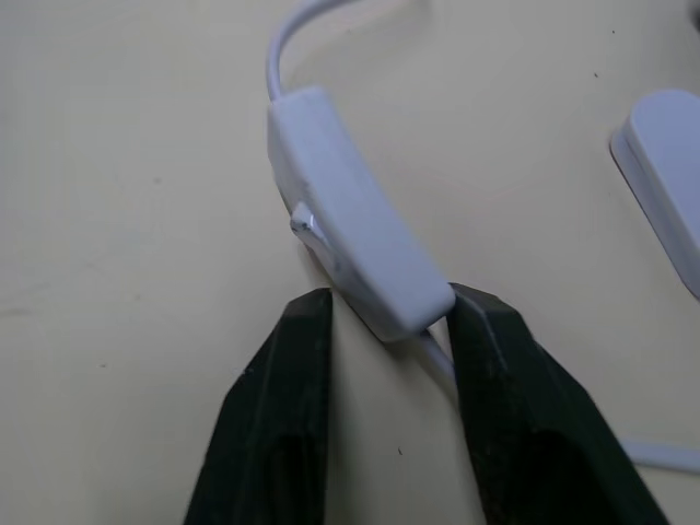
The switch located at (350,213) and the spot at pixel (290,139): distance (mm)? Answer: 22 mm
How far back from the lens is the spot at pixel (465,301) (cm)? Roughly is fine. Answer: 8 cm
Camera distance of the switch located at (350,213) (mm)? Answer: 88 mm
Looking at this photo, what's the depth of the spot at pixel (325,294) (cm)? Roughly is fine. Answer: 10 cm
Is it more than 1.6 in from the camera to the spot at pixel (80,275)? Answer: Yep
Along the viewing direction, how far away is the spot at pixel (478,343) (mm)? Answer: 73 mm
